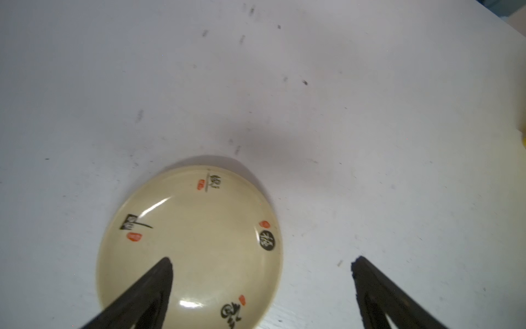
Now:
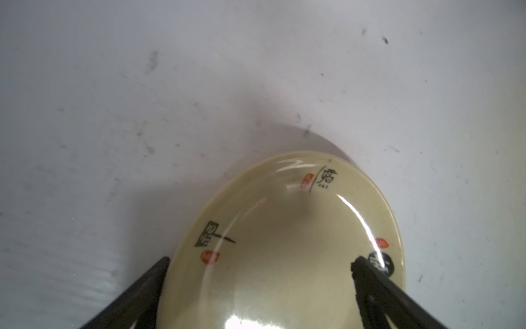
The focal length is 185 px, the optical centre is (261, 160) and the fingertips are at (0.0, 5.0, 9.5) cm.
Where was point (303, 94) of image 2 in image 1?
[235, 126]
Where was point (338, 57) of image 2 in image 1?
[264, 99]
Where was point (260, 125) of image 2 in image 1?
[203, 148]
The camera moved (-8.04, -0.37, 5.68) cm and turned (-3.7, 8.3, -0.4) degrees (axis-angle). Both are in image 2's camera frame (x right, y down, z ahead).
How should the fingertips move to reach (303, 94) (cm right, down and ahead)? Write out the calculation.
Match in image 1: (235, 126)
Lens distortion: small
Corrected for the turn = (235, 126) rotated by (3.7, -8.3, 0.4) degrees = (207, 112)
Parallax in x = 207 − 303 = -96 px
Pixels from centre = 207 − 261 = -54 px
Depth = (focal length × move right − pixels from centre × move ahead) ÷ parallax = (185 × (-8.04) − (-54) × 5.68) ÷ (-96) = (-1487.4 − (-306.72)) ÷ (-96) = -1180.68 ÷ (-96) = 12.3 cm
Right of the camera ≈ 2.8 cm
Down from the camera ≈ -4.1 cm
Offset = (right, down, depth) − fingertips = (2.8, -4.1, 12.3) − (0.0, 5.0, 9.5) = (2.8, -9.1, 2.8) cm
Between the fingers? no
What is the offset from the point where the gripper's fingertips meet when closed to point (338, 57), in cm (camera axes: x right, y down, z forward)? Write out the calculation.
Match in image 1: (264, 99)
Lens distortion: small
Corrected for the turn = (264, 99) rotated by (3.7, -8.3, 0.4) degrees = (237, 85)
Parallax in x = 237 − 338 = -101 px
Pixels from centre = 237 − 261 = -24 px
Depth = (focal length × move right − pixels from centre × move ahead) ÷ parallax = (185 × (-8.04) − (-24) × 5.68) ÷ (-101) = (-1487.4 − (-136.32)) ÷ (-101) = -1351.08 ÷ (-101) = 13.4 cm
Right of the camera ≈ 5.6 cm
Down from the camera ≈ -7.0 cm
Offset = (right, down, depth) − fingertips = (5.6, -7.0, 13.4) − (0.0, 5.0, 9.5) = (5.6, -12.0, 3.9) cm
Between the fingers? no
